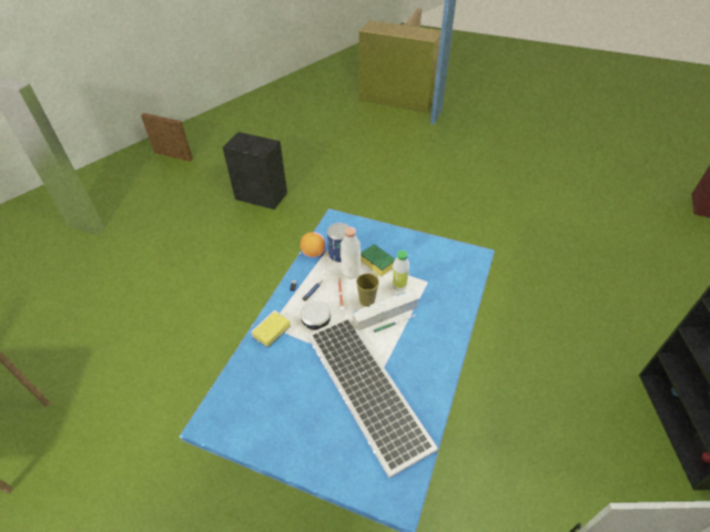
**Let me check the distance from the cup @ (367, 284) to the sponge @ (377, 259). (Unit: metres) Just the number.**
0.11

**Q: distance between the can @ (335, 241) and the spot at (425, 415)? (Unit: metres) Just the number.**
0.57

**How far from the camera would you say the bottle @ (401, 272) is? (Unit: metres) Just the number.**
1.40

**Checking: how far is the cup @ (367, 284) from my camera right now? (Unit: metres) Just the number.**
1.42

**How far does the spot at (290, 259) lie from the point of view of this shot? (Unit: metres) Just the number.**
2.87

**Distance, the spot at (287, 325) to the bottle @ (401, 272)? (Unit: metres) Just the number.**
0.35

**is the sponge @ (377, 259) more distant from the lens than the spot at (486, 288)
True or false?**
false

